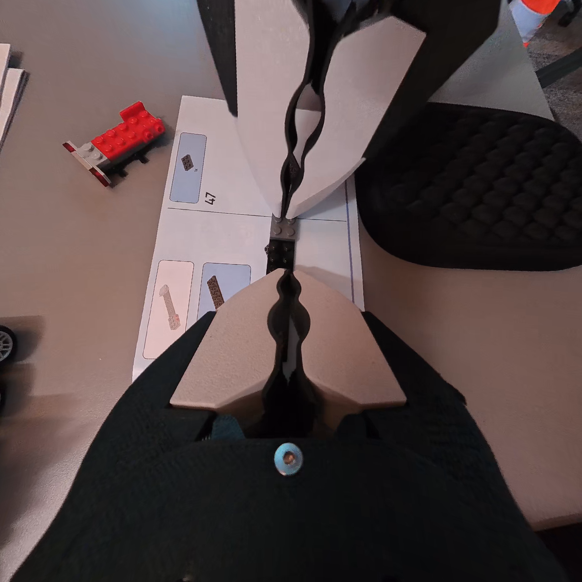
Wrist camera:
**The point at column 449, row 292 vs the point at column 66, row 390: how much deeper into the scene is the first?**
roughly 39 millimeters

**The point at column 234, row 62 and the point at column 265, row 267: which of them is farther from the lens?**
the point at column 265, row 267

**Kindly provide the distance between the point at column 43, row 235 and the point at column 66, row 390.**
roughly 88 millimeters

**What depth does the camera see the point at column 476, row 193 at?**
roughly 159 millimeters

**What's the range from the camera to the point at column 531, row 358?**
roughly 153 millimeters

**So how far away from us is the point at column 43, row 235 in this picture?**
roughly 140 millimeters

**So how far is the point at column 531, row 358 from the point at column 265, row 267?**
roughly 176 millimeters

